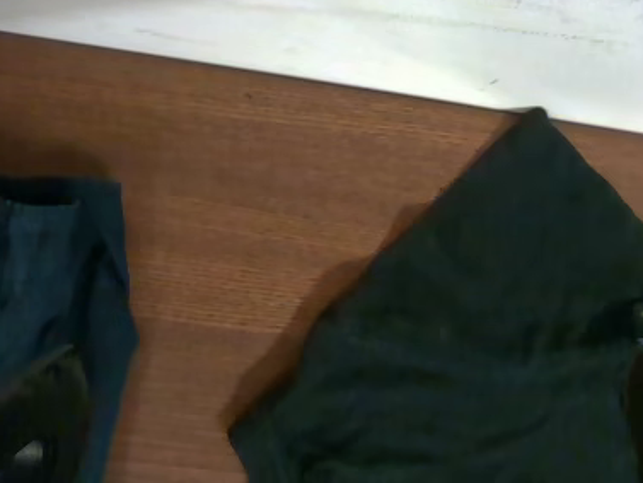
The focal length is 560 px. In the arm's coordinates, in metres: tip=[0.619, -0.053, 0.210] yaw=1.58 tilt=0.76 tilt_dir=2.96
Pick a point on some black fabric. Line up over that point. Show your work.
Black fabric: pixel (454, 386)
Where the gripper would land: (286, 349)
Offset right in the image ~ 0.094 m
Offset up in the image ~ -0.019 m
Image right, in the arm's axes = (cos(yaw), sin(yaw)) = (cos(1.58), sin(1.58)) = (-0.009, 1.000)
Image up, in the arm's axes = (-sin(yaw), cos(yaw)) = (-1.000, -0.009)
Move = offset right * image right + offset up * image up = 0.094 * (-0.009, 1.000) + (-0.019) * (-1.000, -0.009) = (0.018, 0.094) m
Target = tip + move = (0.619, -0.053) + (0.018, 0.094) = (0.637, 0.041) m
Length of the move = sqrt(0.018**2 + 0.094**2) = 0.096 m
Lined up already (within 0.02 m)? 0.096 >= 0.02, so no
